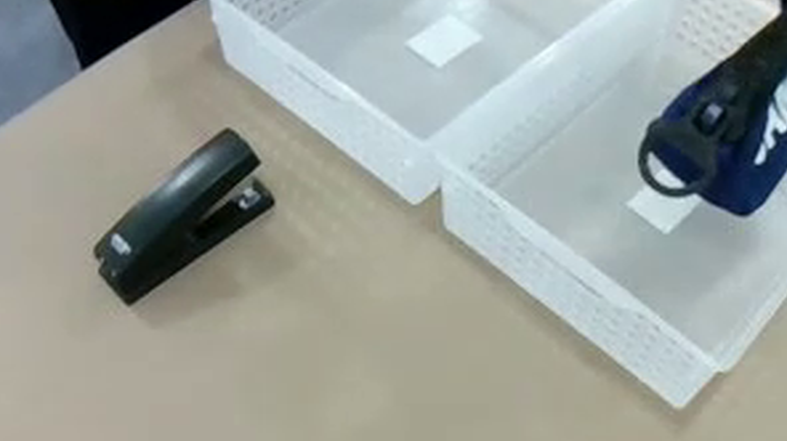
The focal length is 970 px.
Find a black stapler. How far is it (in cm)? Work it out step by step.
Location: (211, 192)
Endpoints: (108, 280), (257, 161)
Size in the image = √((257 − 108)² + (280 − 161)²) = 191 px
Real size ≈ 11.6 cm
Depth = focal length × real size / size in the image = 970 × 11.6 / 191 = 58.9 cm
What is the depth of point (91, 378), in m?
0.551
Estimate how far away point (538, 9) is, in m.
0.740
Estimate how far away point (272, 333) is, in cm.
57.5
